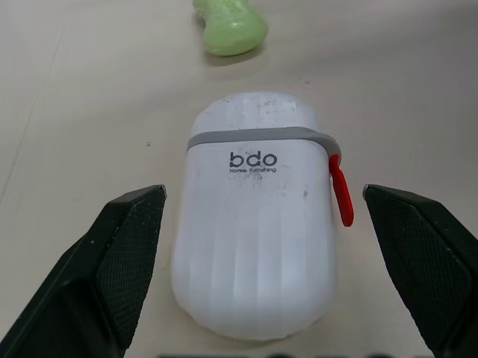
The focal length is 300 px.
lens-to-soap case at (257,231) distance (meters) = 0.116
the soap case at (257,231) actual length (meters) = 0.117
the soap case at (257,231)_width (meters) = 0.067
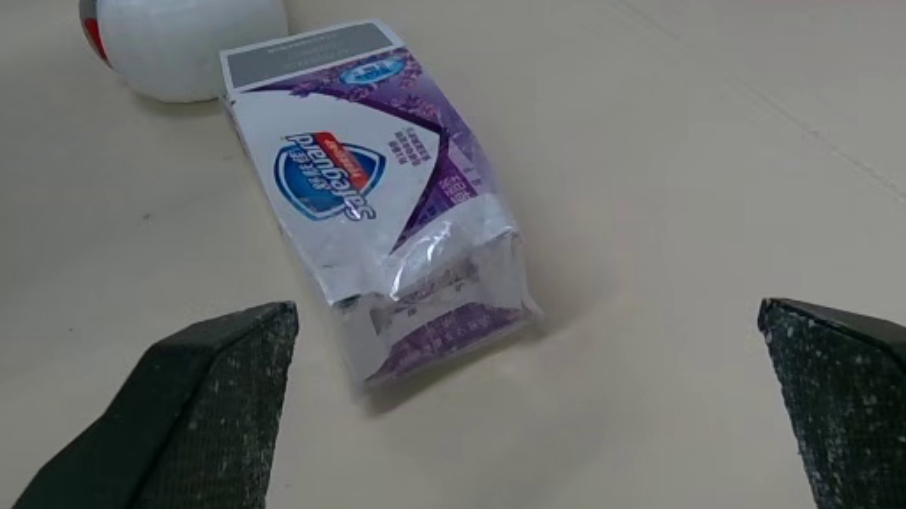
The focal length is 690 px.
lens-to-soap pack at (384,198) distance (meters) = 0.180
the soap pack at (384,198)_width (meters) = 0.057
